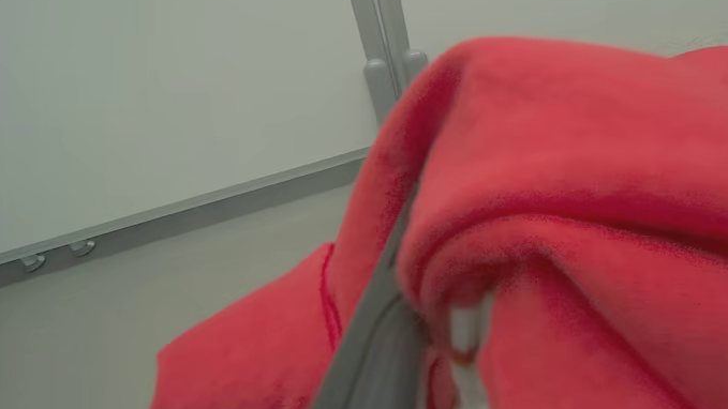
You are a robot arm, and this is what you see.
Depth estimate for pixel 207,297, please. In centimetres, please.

86.7 cm.

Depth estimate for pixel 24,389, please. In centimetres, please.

82.9 cm.

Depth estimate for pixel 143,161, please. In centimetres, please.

89.5 cm.

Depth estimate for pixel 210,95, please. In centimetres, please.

84.1 cm.

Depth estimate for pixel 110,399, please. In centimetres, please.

77.3 cm.

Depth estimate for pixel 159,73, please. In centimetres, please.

81.0 cm.

